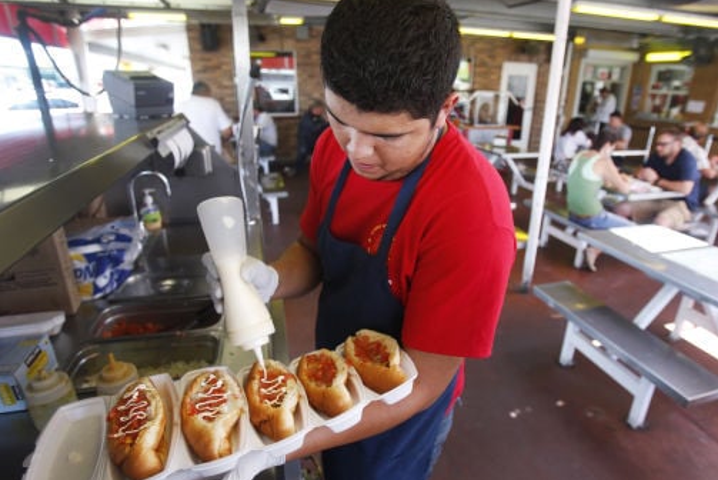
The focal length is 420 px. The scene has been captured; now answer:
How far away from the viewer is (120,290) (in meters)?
2.20

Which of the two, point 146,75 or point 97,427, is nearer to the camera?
point 97,427

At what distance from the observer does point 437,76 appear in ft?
2.66

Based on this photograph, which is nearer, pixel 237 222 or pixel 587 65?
pixel 237 222

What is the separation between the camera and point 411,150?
935 millimetres

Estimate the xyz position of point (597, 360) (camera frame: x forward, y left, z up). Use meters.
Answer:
(2.85, -1.68, -0.85)

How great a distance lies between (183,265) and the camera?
99.5 inches

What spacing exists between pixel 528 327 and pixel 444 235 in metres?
3.13

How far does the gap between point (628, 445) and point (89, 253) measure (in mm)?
3141

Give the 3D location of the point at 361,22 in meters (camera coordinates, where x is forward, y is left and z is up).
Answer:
(0.79, -0.01, 0.39)

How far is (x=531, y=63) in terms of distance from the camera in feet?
37.7

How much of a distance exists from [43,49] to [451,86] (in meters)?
1.44

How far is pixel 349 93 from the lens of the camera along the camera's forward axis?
32.9 inches

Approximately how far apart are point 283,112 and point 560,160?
20.6 ft

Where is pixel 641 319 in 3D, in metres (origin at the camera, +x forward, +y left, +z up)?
(3.14, -2.19, -0.61)

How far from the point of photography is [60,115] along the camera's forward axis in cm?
198

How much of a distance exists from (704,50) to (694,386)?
10.3 m

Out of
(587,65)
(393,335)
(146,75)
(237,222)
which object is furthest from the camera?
(587,65)

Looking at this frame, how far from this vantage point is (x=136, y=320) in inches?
80.8

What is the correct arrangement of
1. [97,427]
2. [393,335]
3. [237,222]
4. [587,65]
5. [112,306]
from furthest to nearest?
[587,65] > [112,306] > [393,335] > [237,222] > [97,427]

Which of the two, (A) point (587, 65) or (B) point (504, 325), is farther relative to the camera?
(A) point (587, 65)

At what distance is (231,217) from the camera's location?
0.98m

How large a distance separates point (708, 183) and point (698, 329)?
13.7 ft
